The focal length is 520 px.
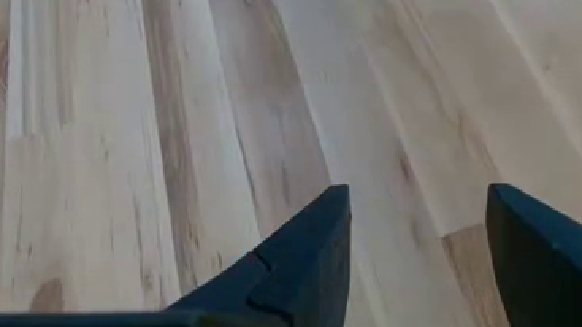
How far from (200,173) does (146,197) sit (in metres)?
0.031

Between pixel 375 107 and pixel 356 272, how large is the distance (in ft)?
0.315

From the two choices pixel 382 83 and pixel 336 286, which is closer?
pixel 336 286

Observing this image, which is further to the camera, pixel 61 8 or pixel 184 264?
pixel 61 8

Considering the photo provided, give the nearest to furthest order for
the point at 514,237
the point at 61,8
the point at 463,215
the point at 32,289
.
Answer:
the point at 514,237, the point at 463,215, the point at 32,289, the point at 61,8

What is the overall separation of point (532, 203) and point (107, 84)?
30.0 cm

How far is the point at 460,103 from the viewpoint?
28.9 cm

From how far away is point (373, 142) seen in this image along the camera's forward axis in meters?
0.289

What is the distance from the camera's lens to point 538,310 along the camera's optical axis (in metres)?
0.078

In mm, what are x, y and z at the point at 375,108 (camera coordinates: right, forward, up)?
(50, 298, 32)

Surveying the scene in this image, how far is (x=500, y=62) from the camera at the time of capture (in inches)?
11.61

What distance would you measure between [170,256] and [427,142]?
0.149m

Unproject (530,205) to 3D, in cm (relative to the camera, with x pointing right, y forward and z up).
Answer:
(4.3, 8.8, -0.8)

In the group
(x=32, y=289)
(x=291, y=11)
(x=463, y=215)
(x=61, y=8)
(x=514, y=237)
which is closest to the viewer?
(x=514, y=237)

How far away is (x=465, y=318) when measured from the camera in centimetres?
24.2

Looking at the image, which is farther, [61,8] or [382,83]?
[61,8]

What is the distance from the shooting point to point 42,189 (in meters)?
0.315

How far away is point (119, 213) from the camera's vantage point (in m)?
0.300

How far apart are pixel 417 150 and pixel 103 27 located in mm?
226

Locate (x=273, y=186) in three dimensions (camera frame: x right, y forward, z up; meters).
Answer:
(-0.008, 0.289, -0.012)

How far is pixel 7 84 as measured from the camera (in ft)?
1.156

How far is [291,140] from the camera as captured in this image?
0.982 feet

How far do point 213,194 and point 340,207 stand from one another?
0.207m
